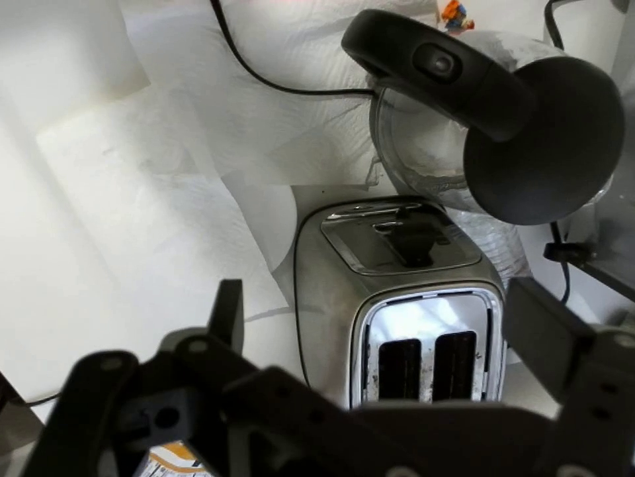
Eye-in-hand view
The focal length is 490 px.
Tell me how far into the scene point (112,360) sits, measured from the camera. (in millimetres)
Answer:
about 103 mm
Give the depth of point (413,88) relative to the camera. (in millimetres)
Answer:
about 329 mm
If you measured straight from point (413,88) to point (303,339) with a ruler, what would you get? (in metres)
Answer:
about 0.33 m
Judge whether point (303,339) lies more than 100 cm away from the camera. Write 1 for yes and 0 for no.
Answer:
0
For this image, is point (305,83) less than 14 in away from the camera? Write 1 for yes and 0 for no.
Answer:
0
